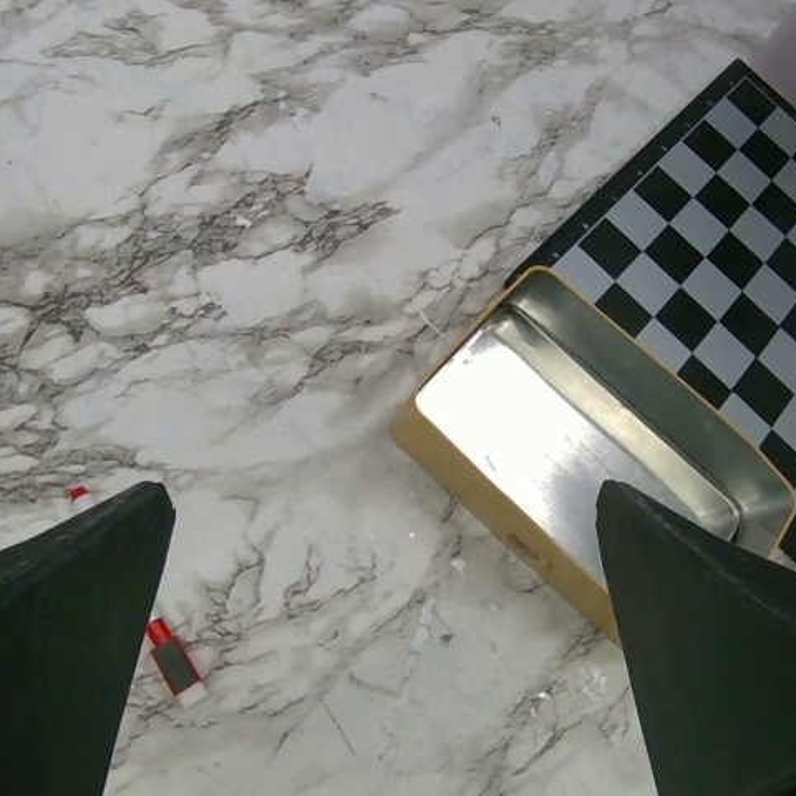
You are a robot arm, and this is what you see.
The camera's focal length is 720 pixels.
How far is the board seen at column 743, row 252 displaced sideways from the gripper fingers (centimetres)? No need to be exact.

About 22 cm right, I think.

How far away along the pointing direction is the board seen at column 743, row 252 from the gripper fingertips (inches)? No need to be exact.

I'd say 12 in.

